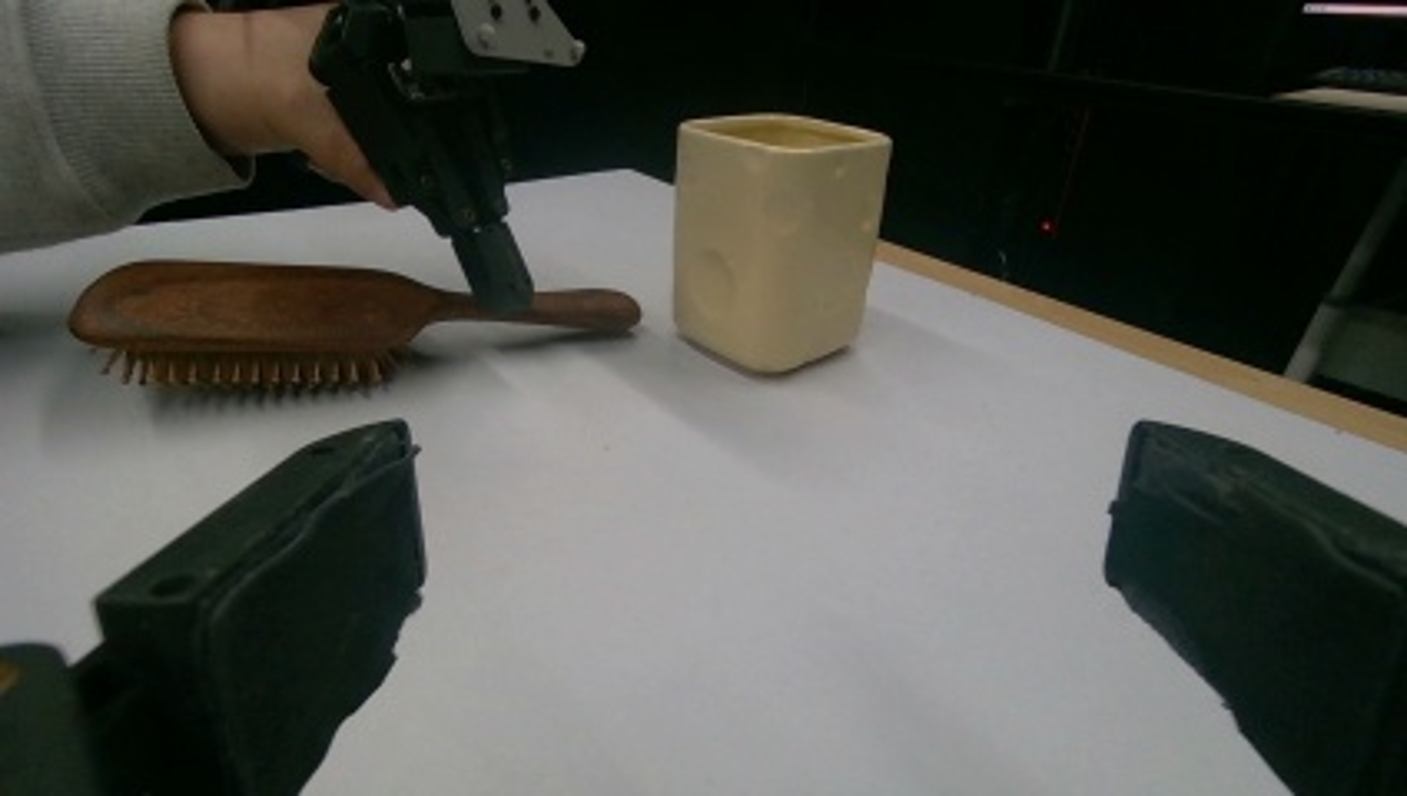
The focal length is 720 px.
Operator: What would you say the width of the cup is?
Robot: roughly 96 mm
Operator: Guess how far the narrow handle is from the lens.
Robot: roughly 374 mm
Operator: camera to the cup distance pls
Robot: roughly 305 mm
